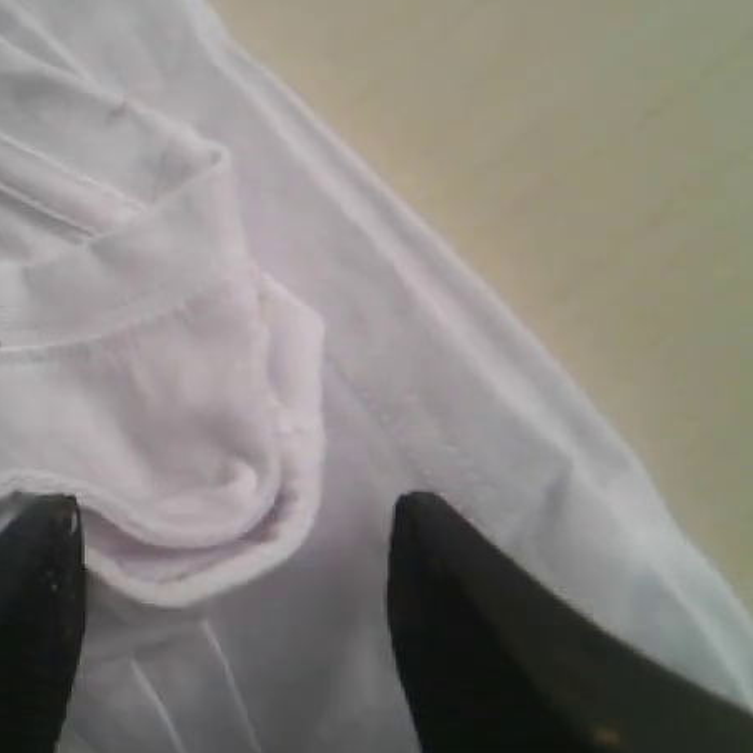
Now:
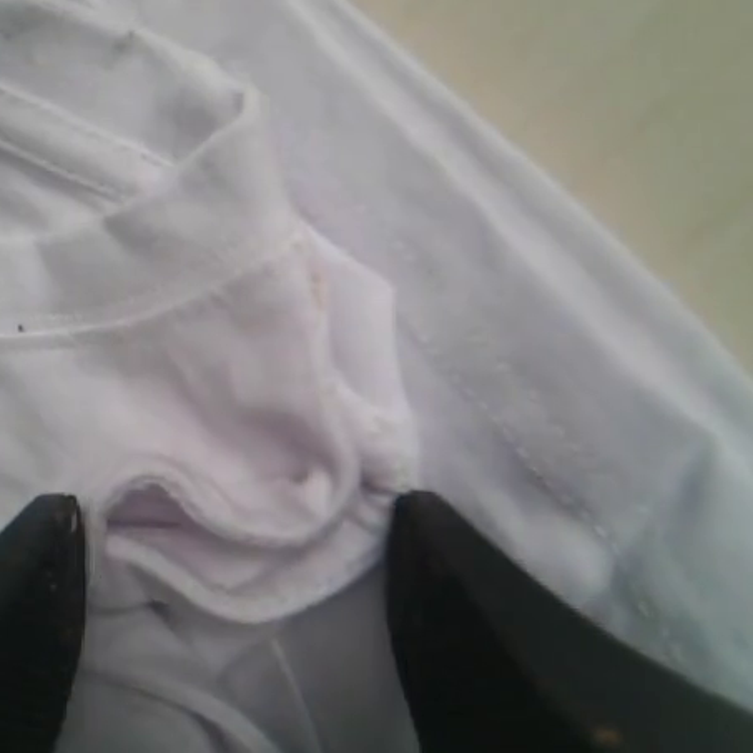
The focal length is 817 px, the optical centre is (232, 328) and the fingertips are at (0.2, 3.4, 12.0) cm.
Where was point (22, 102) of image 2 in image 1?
[25, 153]
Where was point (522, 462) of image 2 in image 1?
[424, 478]
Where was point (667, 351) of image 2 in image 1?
[538, 387]
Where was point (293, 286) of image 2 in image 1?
[244, 302]
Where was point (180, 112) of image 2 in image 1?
[162, 165]
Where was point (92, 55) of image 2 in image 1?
[90, 119]
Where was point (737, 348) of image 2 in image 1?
[589, 385]
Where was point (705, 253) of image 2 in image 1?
[565, 311]
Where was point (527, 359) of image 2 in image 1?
[430, 392]
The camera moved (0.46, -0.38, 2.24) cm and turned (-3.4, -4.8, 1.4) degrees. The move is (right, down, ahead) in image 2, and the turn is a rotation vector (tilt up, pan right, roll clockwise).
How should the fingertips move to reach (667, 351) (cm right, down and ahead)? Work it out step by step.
In image 1: (538, 387)
Lens distortion: small
Without the rotation = (538, 387) rotated by (3.4, 4.8, -1.4) degrees = (619, 331)
Shift in x = 619 − 667 = -48 px
Pixels from centre = 619 − 232 = 387 px
Depth = (focal length × move right − pixels from centre × move ahead) ÷ shift = (817 × 0.46 − 387 × 2.24) ÷ (-48) = (375.82 − 866.88) ÷ (-48) = -491.06 ÷ (-48) = 10.2 cm
Right of the camera = (x − centre x) × depth ÷ focal length = (667 − 232) × 10.2 ÷ 817 = 5.4 cm
Down from the camera = (y − centre y) × depth ÷ focal length = (351 − 328) × 10.2 ÷ 817 = 0.3 cm
From the fingertips = (right, down, depth) − fingertips = (5.4, 0.3, 10.2) − (0.2, 3.4, 12.0) = (5.2, -3.1, -1.8) cm
Between the fingers? no
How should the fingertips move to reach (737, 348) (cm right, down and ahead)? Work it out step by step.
In image 1: (589, 385)
Lens distortion: small
Without the rotation = (589, 385) rotated by (3.4, 4.8, -1.4) degrees = (674, 328)
Shift in x = 674 − 737 = -63 px
Pixels from centre = 674 − 232 = 442 px
Depth = (focal length × move right − pixels from centre × move ahead) ÷ shift = (817 × 0.46 − 442 × 2.24) ÷ (-63) = (375.82 − 990.08) ÷ (-63) = -614.26 ÷ (-63) = 9.8 cm
Right of the camera = (x − centre x) × depth ÷ focal length = (737 − 232) × 9.8 ÷ 817 = 6.1 cm
Down from the camera = (y − centre y) × depth ÷ focal length = (348 − 328) × 9.8 ÷ 817 = 0.2 cm
From the fingertips = (right, down, depth) − fingertips = (6.1, 0.2, 9.8) − (0.2, 3.4, 12.0) = (5.9, -3.2, -2.2) cm
Between the fingers? no
